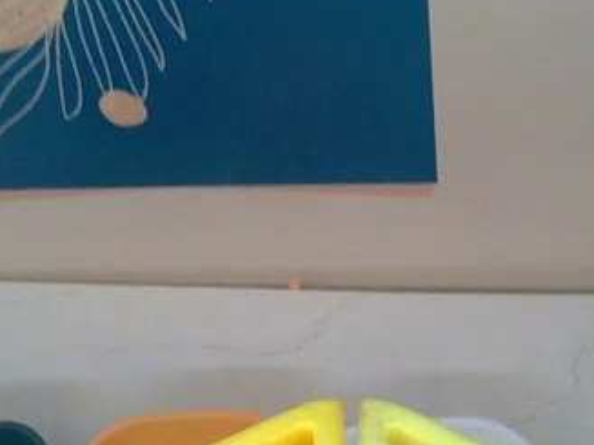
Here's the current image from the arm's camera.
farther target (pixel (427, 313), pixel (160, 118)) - Pixel (427, 313).
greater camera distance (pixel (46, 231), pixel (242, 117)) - Pixel (46, 231).
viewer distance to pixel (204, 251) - 65.8 cm.
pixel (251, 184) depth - 57.6 cm.
